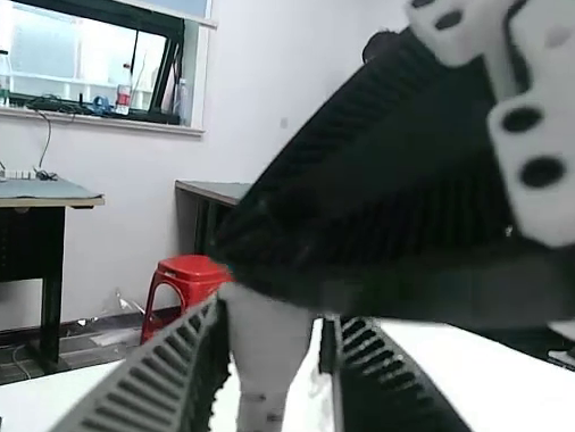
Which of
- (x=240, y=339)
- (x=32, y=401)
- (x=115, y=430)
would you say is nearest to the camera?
(x=115, y=430)

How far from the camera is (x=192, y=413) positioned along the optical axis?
0.304ft

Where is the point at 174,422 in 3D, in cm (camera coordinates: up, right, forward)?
(-3.5, -1.9, 8.7)

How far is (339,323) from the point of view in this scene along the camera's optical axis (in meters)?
0.116

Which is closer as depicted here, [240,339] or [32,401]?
[240,339]

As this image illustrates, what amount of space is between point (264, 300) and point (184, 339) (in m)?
0.021

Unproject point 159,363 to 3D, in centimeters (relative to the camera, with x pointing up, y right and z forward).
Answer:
(-2.9, -2.5, 10.0)

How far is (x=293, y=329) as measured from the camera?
121 millimetres

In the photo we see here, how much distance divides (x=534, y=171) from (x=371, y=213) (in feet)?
0.116

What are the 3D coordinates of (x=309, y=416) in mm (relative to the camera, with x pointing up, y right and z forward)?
(-160, 17, 419)

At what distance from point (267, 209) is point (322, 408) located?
35.0cm

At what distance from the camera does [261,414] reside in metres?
0.125

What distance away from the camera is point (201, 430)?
0.318 ft

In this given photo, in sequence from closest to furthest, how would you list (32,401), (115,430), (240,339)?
(115,430) < (240,339) < (32,401)

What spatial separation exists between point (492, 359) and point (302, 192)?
1.685ft

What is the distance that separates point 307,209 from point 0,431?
333 mm

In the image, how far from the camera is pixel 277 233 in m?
0.123

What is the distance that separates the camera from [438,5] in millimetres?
114

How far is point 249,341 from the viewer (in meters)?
0.123

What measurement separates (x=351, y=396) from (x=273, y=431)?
0.040 metres

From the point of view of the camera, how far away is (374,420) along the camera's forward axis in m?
0.089

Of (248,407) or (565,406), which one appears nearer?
(248,407)
